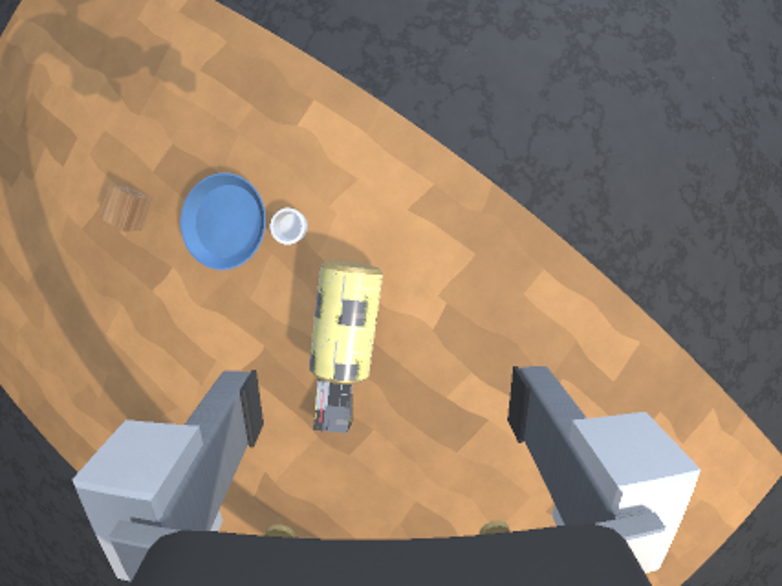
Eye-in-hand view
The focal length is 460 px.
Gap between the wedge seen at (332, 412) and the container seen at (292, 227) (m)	0.15
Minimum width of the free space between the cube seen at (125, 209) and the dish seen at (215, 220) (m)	0.06
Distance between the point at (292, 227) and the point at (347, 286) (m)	0.12
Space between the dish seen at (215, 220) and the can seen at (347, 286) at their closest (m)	0.08
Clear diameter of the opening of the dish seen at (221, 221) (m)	0.11
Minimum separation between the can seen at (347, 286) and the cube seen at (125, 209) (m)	0.25
